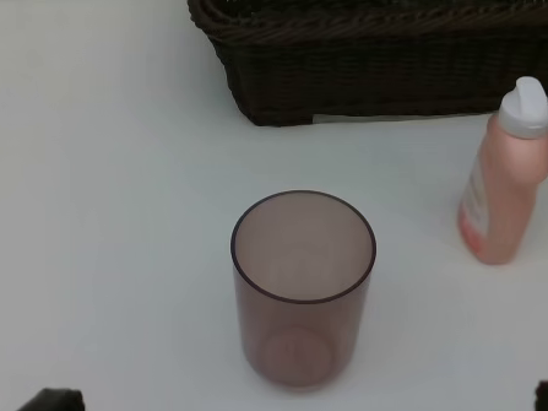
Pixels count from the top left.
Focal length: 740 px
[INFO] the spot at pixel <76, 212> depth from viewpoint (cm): 49.3
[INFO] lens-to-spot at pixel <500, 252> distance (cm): 46.1
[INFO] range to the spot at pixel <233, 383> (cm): 41.3
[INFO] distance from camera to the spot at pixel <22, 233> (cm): 48.1
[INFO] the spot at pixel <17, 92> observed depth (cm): 57.1
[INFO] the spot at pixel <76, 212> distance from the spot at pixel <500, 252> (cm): 27.3
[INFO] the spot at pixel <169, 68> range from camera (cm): 59.5
